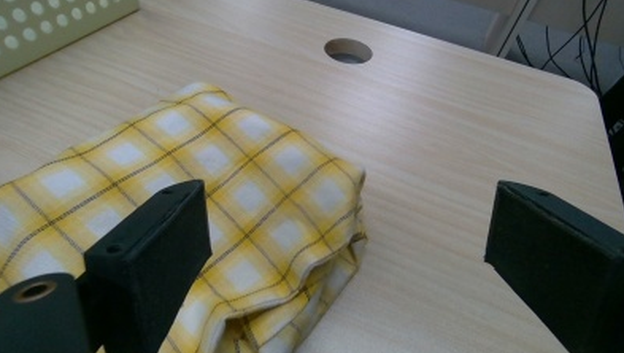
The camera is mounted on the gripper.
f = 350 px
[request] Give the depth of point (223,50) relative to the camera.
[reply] around 33.3 cm
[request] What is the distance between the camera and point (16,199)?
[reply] around 15.3 cm
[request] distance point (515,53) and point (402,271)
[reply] around 200.1 cm
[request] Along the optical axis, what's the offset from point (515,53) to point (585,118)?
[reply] around -145.8 cm
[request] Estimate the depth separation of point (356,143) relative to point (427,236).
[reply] around 4.8 cm
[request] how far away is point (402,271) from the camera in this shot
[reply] around 20.1 cm
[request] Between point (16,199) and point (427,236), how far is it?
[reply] around 21.6 cm
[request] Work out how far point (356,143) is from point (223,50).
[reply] around 16.8 cm
